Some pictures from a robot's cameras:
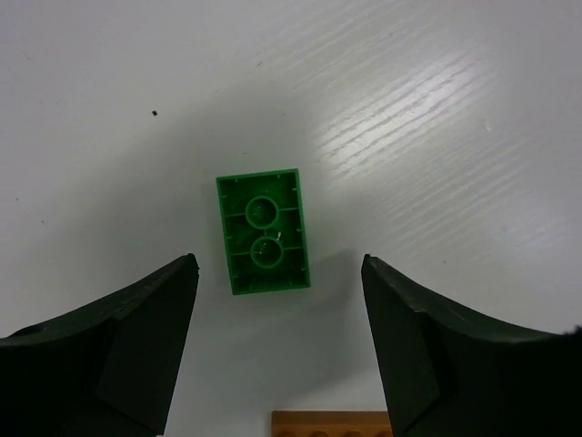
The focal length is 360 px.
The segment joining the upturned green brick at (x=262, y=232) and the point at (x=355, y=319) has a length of 6 cm.
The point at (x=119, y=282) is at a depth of 16 cm.
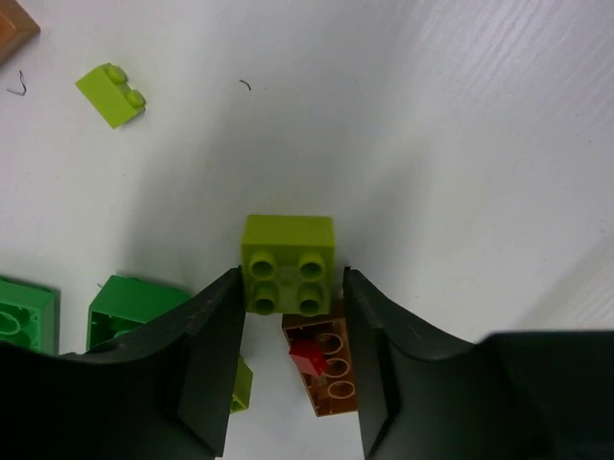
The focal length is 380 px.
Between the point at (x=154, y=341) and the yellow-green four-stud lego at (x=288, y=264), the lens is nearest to the point at (x=154, y=341).
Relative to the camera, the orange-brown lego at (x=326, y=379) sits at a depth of 17 cm.
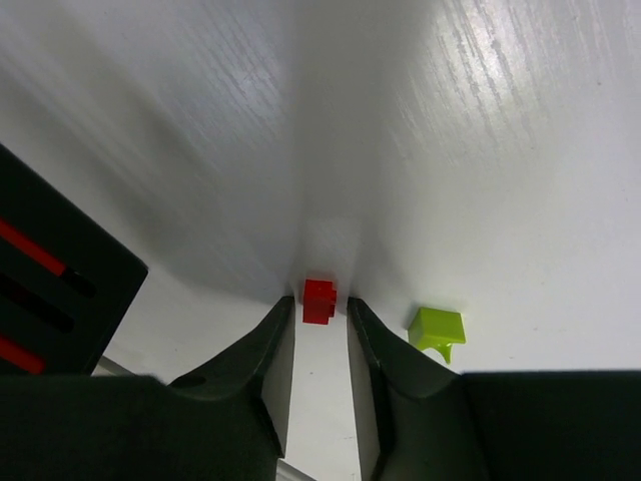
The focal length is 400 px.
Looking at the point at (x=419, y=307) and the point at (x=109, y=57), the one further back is the point at (x=419, y=307).
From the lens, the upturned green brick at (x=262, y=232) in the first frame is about 14 cm away.
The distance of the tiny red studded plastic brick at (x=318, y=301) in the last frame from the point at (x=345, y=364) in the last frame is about 5 cm.
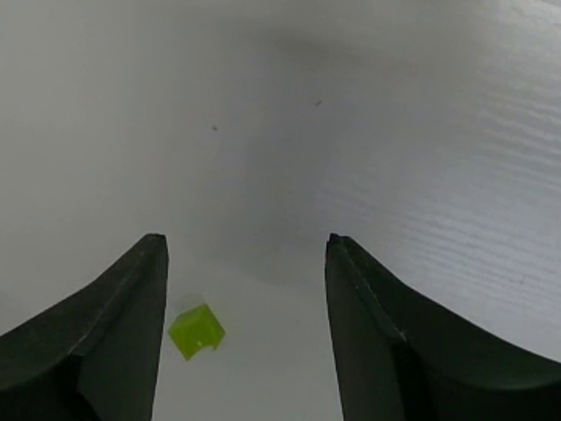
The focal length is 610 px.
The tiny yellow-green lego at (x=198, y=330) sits 26 cm from the camera.
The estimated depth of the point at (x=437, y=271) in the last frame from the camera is 23 cm.
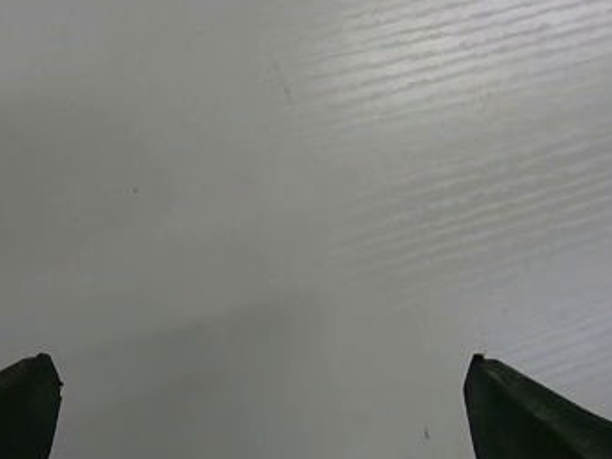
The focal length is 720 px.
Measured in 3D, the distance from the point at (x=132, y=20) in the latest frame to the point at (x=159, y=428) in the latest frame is 13 cm.
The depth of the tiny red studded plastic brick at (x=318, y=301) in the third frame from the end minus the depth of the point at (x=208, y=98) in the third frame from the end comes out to 4 cm.
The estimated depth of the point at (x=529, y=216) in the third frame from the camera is 11 cm.
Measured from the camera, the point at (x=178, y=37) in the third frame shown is 9 cm away.
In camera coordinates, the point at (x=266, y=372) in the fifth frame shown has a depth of 24 cm.
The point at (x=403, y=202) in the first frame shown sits 16 cm from the camera.
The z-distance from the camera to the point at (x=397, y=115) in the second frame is 12 cm.
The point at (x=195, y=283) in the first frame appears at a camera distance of 15 cm.
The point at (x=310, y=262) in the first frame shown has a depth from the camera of 16 cm.
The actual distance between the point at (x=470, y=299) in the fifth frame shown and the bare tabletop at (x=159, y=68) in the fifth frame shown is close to 13 cm.
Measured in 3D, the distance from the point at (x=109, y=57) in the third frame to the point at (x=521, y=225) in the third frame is 12 cm.
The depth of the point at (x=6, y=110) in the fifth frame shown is 22 cm.
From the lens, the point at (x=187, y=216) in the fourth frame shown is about 25 cm away.
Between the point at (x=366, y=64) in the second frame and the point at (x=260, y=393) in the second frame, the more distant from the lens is the point at (x=260, y=393) in the second frame.
